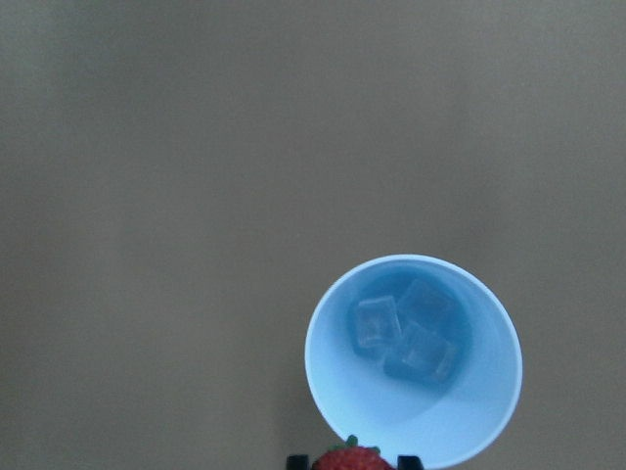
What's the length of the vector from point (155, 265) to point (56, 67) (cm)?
14.2 cm.
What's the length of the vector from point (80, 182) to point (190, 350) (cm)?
12.3 cm.
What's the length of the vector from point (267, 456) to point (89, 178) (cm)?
19.5 cm.
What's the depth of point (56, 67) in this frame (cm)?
28.3 cm.
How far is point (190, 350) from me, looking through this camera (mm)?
263 mm.
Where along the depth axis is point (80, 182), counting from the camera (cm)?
27.8 cm.
